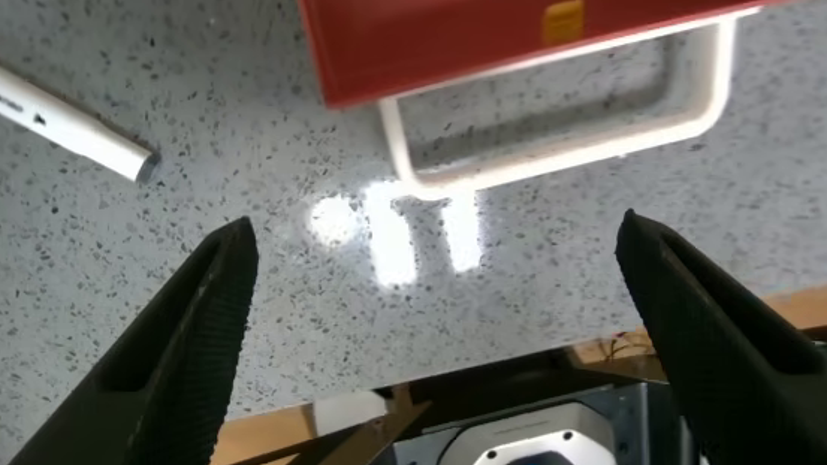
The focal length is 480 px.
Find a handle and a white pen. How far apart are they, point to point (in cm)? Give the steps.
Handle: pixel (558, 148), depth ~ 21.2 cm
White pen: pixel (41, 106), depth ~ 19.3 cm
Difference in the image plane ~ 21.5 cm
Depth difference = 21.2 - 19.3 = 1.9 cm
Straight-line distance = sqrt(difference in the image plane**2 + depth difference**2) = sqrt(21.5**2 + 1.9**2) = 21.6 cm
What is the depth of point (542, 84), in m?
0.230
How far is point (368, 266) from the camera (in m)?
0.254
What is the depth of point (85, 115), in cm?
20.1
